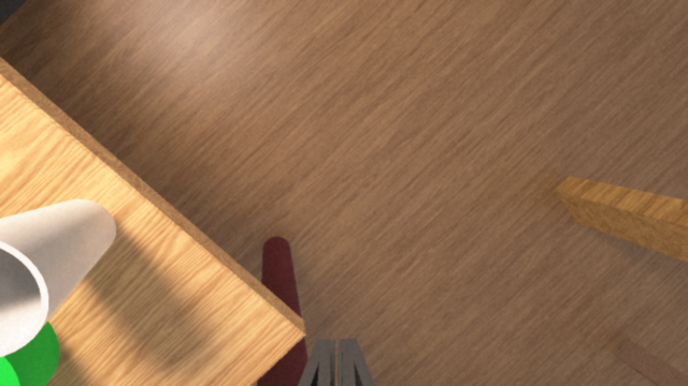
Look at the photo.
closest to cam between the cup at (52, 260) and pixel (177, 11)? Answer: the cup at (52, 260)
For this image, determine the depth of pixel (430, 9). Answer: about 116.1 cm
i need the depth for pixel (77, 74) Answer: about 101.2 cm
Please report the distance between the lens and pixel (550, 332). Answer: about 153.1 cm
